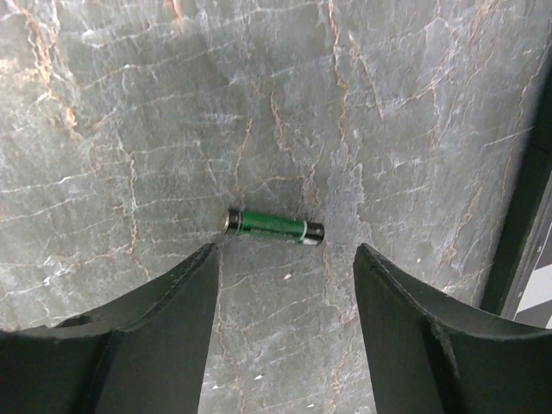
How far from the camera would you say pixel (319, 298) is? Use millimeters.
Roughly 189 millimeters.
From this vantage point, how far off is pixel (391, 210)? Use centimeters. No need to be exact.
About 17 centimeters from the camera.
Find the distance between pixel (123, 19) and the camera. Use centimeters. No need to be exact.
It's about 11 centimeters away.
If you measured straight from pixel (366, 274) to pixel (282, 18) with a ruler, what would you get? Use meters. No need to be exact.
roughly 0.09 meters
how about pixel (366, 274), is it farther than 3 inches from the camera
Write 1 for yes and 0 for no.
1
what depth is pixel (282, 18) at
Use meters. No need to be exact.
The depth is 0.12 meters.
